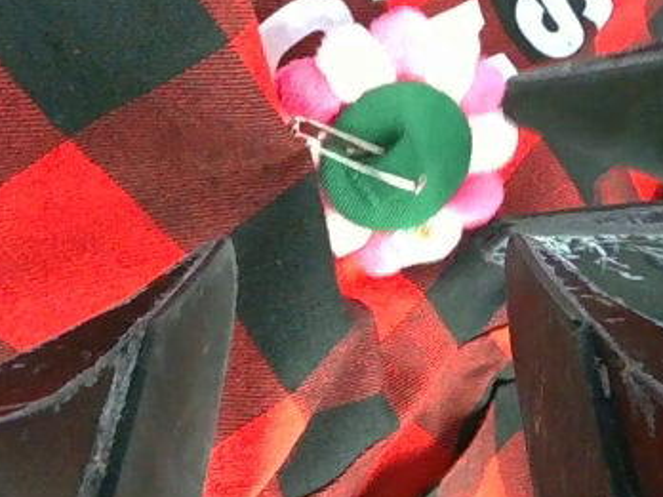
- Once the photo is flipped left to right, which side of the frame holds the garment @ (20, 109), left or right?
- right
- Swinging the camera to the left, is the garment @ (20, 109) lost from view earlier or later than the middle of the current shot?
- later
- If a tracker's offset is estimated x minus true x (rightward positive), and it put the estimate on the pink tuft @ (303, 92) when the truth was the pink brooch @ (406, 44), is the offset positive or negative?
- negative
